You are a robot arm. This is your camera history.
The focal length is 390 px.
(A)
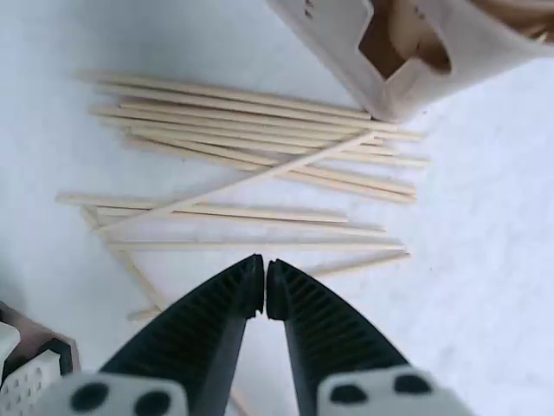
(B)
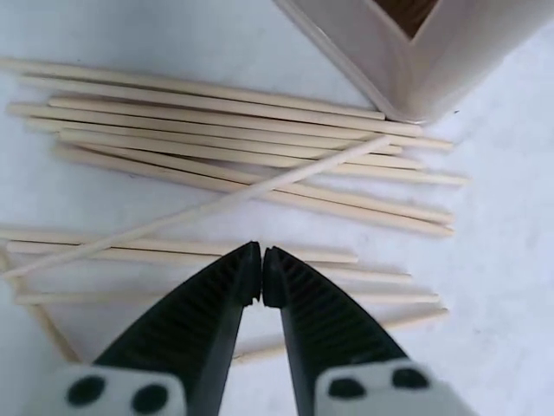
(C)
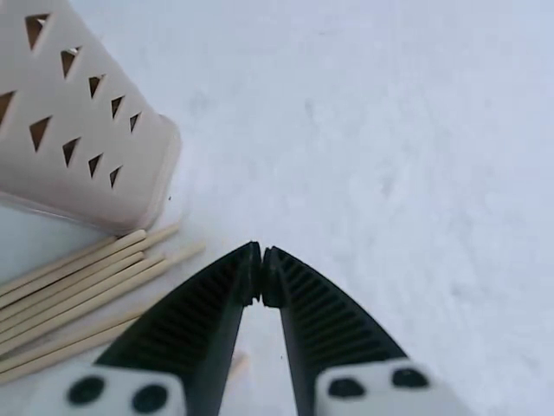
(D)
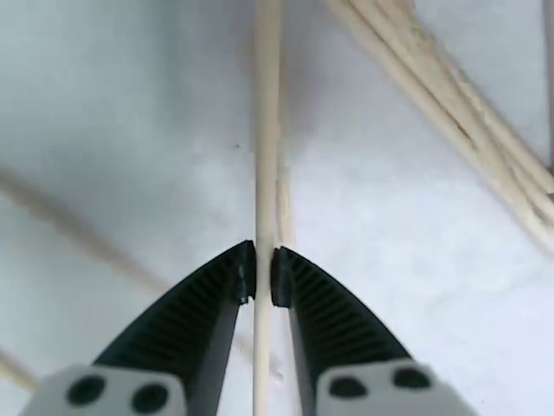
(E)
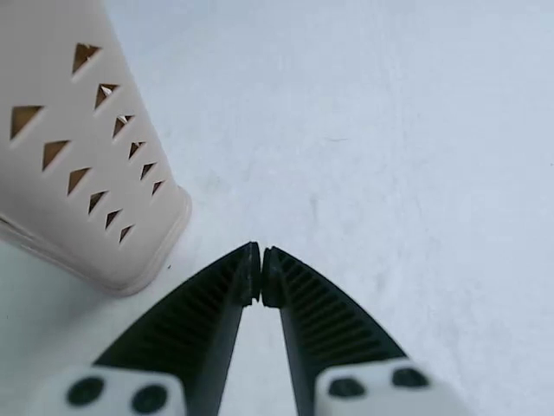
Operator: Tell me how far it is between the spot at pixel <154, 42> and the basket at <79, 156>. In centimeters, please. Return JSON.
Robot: {"estimate_cm": 22.0}
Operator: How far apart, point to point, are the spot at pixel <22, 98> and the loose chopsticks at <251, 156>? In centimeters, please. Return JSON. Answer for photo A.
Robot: {"estimate_cm": 15.5}
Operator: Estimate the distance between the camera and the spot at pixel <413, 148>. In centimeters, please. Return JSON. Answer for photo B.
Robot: {"estimate_cm": 18.8}
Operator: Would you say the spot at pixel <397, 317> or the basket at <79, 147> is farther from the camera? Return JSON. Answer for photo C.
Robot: {"estimate": "spot at pixel <397, 317>"}
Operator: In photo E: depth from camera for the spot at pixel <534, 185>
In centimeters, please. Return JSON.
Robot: {"estimate_cm": 24.9}
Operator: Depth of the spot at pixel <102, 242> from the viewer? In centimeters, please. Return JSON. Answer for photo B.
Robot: {"estimate_cm": 18.7}
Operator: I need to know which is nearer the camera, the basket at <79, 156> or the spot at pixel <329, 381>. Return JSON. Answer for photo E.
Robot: {"estimate": "spot at pixel <329, 381>"}
